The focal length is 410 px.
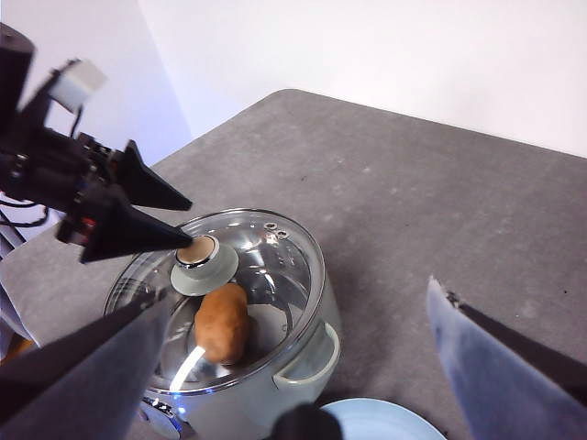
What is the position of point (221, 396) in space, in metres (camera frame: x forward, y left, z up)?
(0.361, 0.069, -0.155)

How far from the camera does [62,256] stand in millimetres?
737

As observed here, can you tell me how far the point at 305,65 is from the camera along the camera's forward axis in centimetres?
102.0

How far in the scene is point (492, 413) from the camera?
0.312 feet

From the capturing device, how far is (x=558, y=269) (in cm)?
53.9

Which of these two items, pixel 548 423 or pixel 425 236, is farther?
pixel 425 236

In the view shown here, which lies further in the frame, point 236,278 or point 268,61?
point 268,61

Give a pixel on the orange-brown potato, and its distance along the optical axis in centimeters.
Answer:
[222,321], 44.6 centimeters

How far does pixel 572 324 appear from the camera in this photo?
480 mm

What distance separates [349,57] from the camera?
0.916 metres

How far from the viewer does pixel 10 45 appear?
28.2 cm

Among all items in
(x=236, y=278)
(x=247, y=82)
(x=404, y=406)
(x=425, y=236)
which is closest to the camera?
(x=404, y=406)

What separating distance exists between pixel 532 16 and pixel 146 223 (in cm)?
63.4

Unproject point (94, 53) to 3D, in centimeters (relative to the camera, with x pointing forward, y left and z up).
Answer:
(127.8, 63.3, 50.9)

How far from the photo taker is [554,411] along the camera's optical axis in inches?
3.00

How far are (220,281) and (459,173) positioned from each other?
0.495 metres

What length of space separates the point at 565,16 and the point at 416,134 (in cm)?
30.5

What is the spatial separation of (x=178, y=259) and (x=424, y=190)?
454 millimetres
